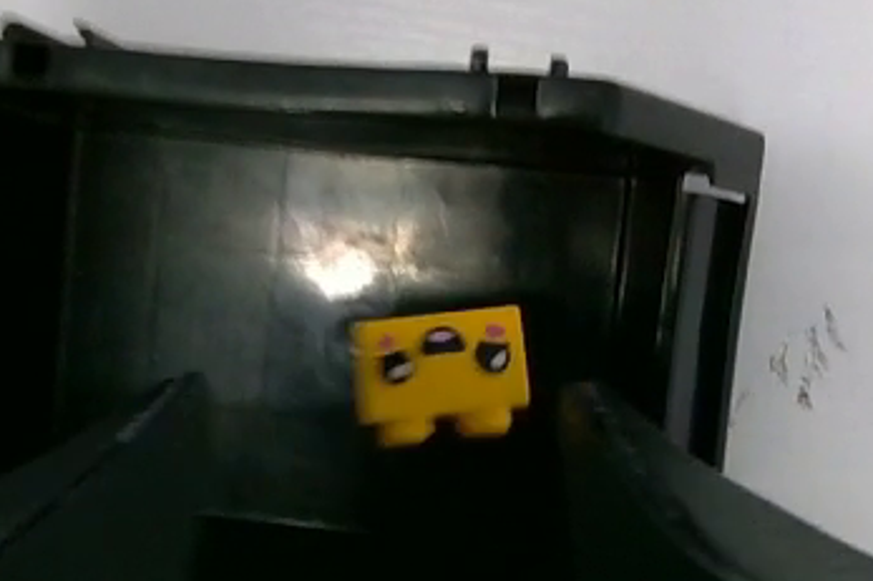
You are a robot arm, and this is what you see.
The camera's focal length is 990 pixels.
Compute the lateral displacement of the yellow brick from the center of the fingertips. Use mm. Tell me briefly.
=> 9 mm right to line up with the yellow brick.
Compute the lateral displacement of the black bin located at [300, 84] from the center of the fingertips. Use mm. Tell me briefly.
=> 17 mm left to line up with the black bin.
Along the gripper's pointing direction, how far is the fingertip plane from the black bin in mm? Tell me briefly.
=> Still 58 mm.
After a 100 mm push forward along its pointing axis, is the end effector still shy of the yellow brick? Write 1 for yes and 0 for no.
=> 0
